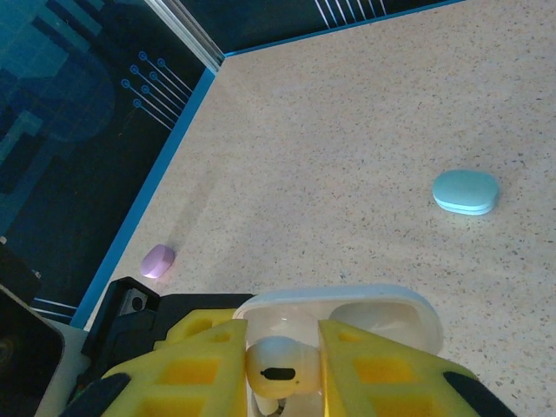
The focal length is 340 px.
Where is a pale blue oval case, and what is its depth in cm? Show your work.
Location: (464, 191)
Edges: (463, 213), (468, 170)
Span in the image = √((468 - 463)² + (213 - 170)²) = 43 px
Physical span ≈ 4.3 cm
Distance from the camera = focal length · physical span / span in the image = 340 · 4.3 / 43 = 34.0 cm
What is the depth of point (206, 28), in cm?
77.0
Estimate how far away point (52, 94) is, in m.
0.600
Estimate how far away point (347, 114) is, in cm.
49.7
